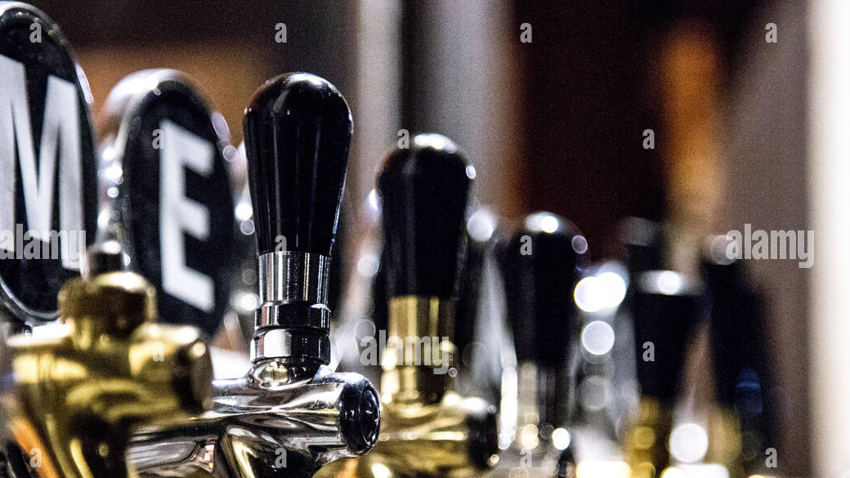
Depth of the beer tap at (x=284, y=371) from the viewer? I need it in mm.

The depth is 552 mm.

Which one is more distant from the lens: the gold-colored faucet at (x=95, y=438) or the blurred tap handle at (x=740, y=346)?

the blurred tap handle

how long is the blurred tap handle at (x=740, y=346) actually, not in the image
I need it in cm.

10.9 cm end to end.

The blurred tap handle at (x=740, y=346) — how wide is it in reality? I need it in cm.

I'd estimate 2.8 cm.

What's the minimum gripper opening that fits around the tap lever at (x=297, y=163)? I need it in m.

0.029 m wide.

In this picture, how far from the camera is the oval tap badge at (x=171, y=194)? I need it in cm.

It's roughly 65.7 cm from the lens.

